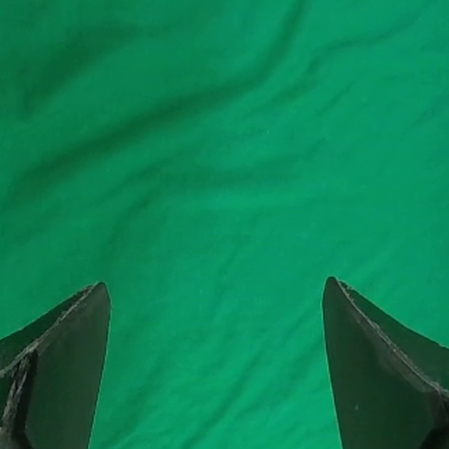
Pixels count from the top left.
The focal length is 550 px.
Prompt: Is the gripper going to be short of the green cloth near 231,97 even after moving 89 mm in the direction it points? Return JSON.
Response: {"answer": true}

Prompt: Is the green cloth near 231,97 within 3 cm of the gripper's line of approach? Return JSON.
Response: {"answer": false}

